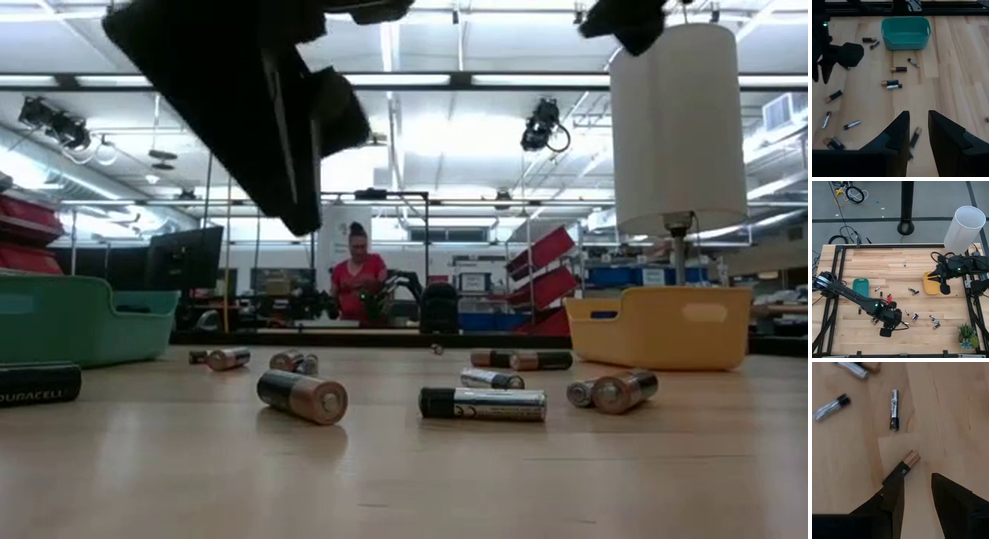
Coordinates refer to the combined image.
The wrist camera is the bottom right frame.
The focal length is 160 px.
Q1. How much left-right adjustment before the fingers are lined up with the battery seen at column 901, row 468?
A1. 1 centimetre to the left

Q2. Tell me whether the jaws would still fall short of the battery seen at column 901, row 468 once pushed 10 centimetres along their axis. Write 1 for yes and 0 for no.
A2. 0

